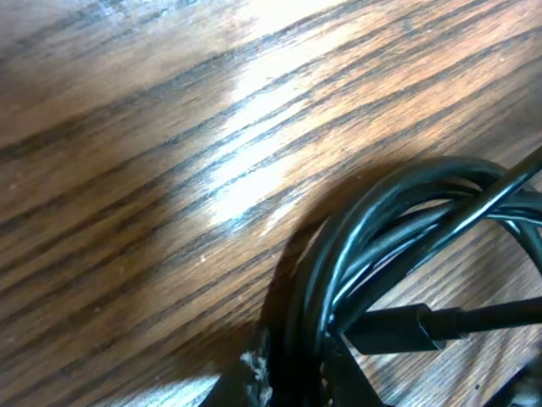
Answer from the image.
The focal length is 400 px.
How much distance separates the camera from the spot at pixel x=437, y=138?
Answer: In camera coordinates, the spot at pixel x=437, y=138 has a depth of 10.0 centimeters.
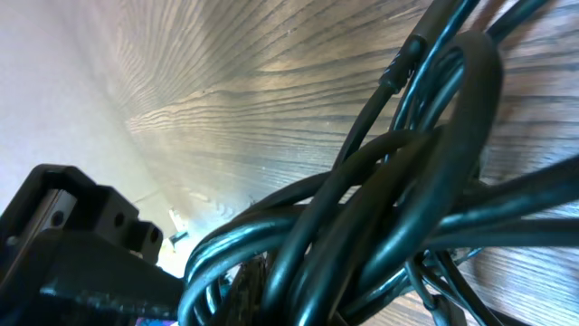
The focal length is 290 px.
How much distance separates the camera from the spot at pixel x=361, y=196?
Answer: In camera coordinates, the spot at pixel x=361, y=196 has a depth of 6.2 centimeters.
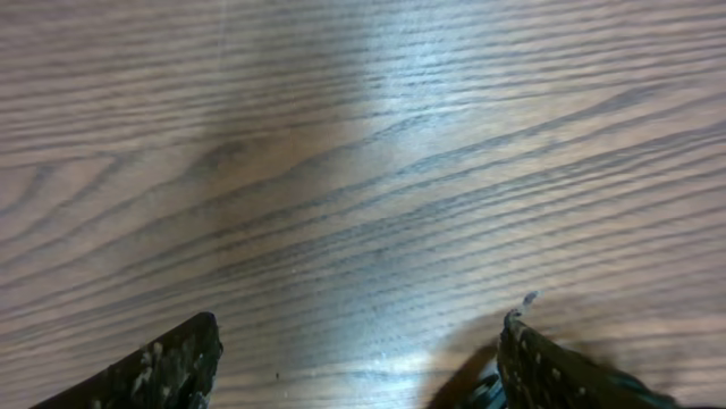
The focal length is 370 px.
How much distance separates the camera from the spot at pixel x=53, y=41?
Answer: In camera coordinates, the spot at pixel x=53, y=41 has a depth of 14.7 centimeters.
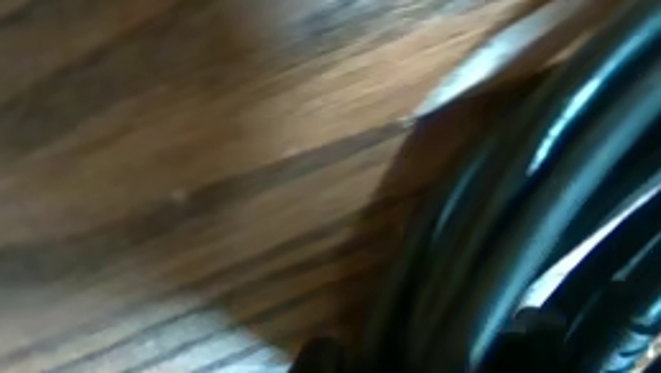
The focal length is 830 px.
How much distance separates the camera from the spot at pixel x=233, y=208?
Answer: In camera coordinates, the spot at pixel x=233, y=208 has a depth of 8.9 centimeters.
